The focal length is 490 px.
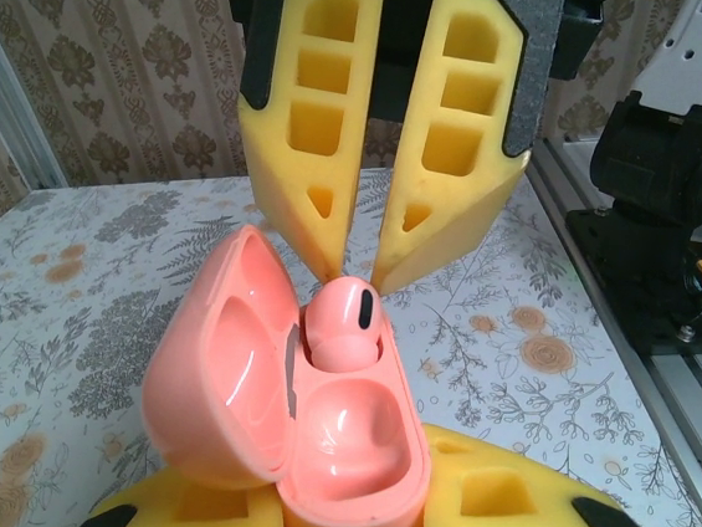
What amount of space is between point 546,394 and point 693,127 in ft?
0.68

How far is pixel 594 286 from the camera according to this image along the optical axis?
1.414ft

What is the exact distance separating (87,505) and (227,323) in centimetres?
31.7

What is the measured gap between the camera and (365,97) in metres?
0.10

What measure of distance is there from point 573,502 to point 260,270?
6.0 centimetres

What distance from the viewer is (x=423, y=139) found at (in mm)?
97

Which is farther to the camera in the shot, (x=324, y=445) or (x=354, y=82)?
(x=354, y=82)

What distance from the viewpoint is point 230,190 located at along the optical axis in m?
0.65

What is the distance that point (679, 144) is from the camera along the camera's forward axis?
1.091ft

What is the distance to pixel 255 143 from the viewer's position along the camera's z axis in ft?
0.32

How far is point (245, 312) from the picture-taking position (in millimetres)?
74

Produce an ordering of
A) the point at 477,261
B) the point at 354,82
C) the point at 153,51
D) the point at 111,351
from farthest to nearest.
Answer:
the point at 153,51, the point at 477,261, the point at 111,351, the point at 354,82

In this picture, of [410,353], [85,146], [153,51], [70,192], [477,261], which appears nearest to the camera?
[410,353]

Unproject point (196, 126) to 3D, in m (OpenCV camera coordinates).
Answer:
(-0.228, -0.203, 0.714)

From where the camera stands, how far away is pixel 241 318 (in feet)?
0.24

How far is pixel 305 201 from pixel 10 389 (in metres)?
0.42

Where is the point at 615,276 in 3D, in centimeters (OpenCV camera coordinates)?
(23.1, 1.1, 42.3)

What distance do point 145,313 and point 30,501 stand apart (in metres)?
0.18

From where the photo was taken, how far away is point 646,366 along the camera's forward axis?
357 millimetres

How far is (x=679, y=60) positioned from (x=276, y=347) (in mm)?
378

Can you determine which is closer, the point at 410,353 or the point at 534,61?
the point at 534,61

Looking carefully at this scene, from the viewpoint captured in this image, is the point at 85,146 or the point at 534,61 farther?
the point at 85,146

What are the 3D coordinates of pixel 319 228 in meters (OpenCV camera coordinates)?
(-0.006, -0.007, 0.095)
